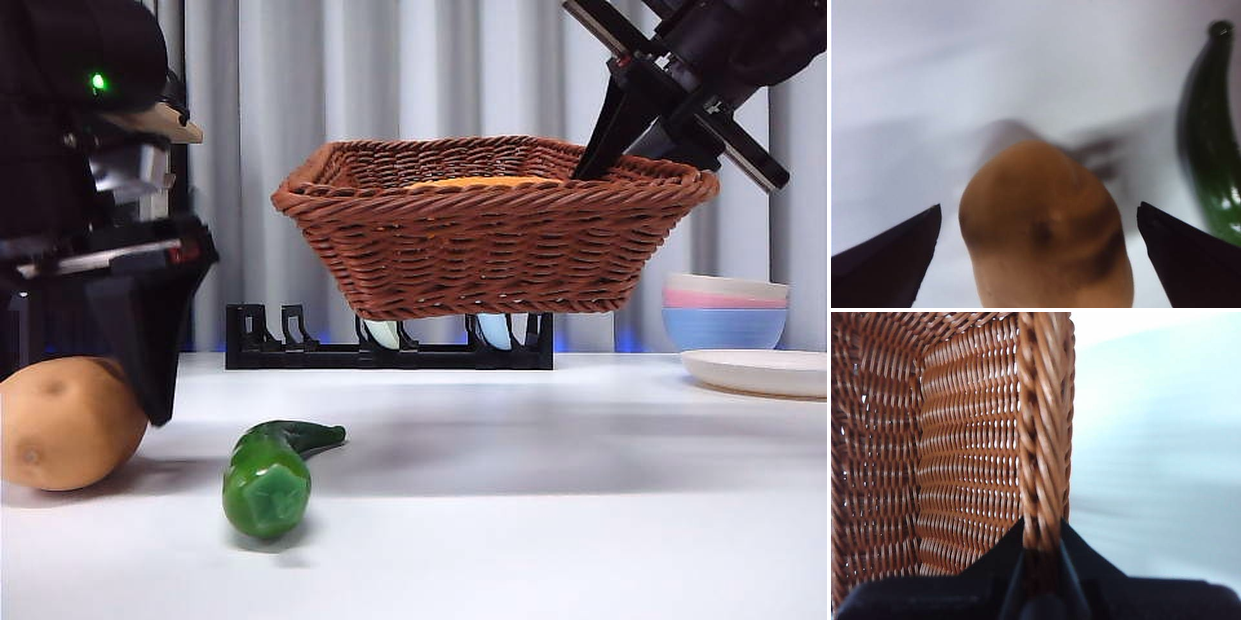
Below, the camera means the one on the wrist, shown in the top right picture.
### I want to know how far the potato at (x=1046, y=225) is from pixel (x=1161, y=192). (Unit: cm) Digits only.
10.2

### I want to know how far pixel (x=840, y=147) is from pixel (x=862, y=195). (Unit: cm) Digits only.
2.7

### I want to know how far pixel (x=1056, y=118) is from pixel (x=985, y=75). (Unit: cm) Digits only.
4.6

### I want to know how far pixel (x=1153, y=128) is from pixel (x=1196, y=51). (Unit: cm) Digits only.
5.1

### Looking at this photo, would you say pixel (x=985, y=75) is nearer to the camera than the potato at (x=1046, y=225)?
nope

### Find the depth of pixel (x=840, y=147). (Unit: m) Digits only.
0.154

